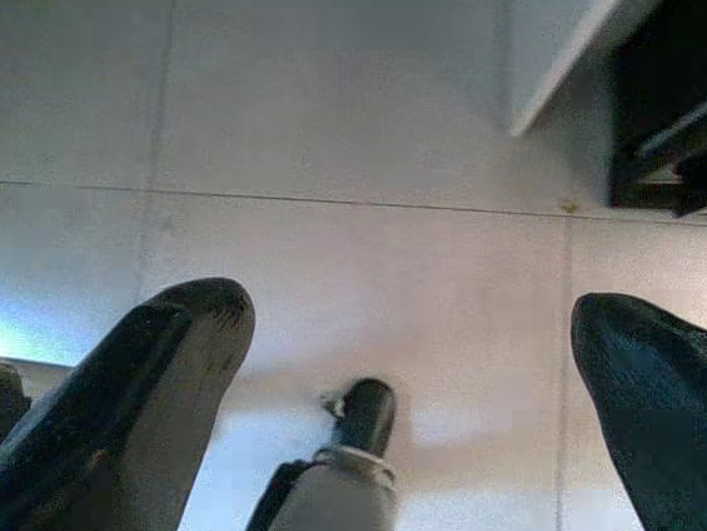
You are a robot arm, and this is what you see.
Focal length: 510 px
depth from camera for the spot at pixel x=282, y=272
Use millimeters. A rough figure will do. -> I'd say 662 mm.
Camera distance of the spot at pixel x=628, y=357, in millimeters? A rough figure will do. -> About 79 mm from the camera.
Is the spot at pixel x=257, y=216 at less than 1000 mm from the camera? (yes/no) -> Yes.
